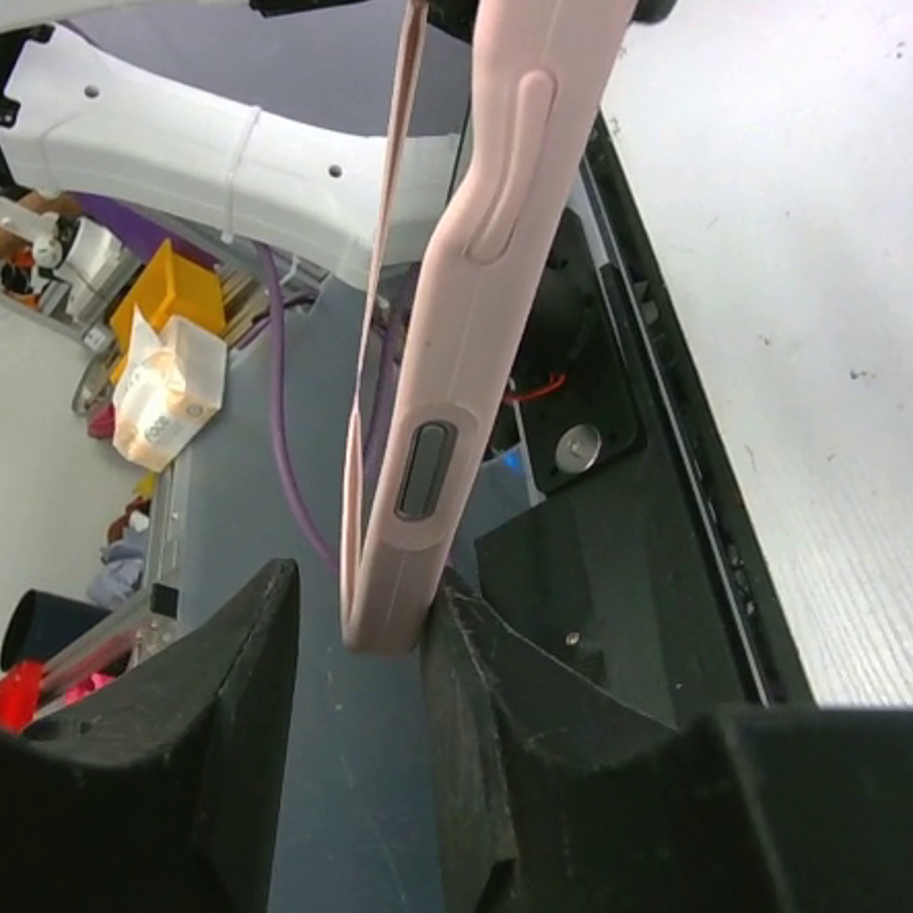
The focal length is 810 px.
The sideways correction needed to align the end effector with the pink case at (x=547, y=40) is 1.8 cm right.
